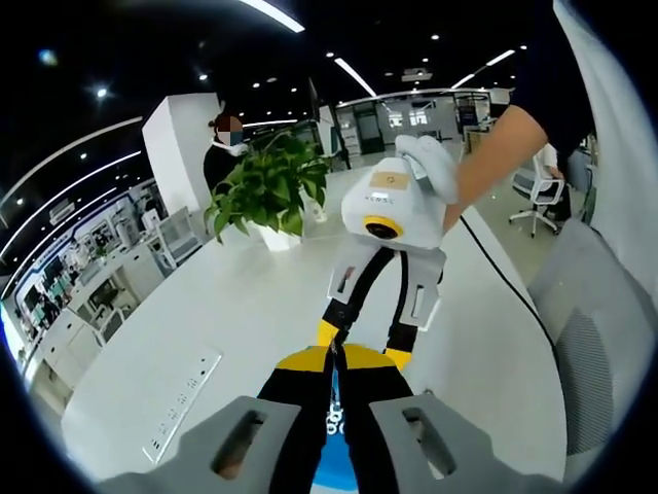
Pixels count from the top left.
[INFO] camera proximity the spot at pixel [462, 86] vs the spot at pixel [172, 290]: the spot at pixel [172, 290]
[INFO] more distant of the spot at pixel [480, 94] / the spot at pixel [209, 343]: the spot at pixel [480, 94]
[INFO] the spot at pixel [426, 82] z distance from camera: 4.07 metres
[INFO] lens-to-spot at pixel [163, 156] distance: 2.26 metres
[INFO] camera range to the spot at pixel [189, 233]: 2.11 metres
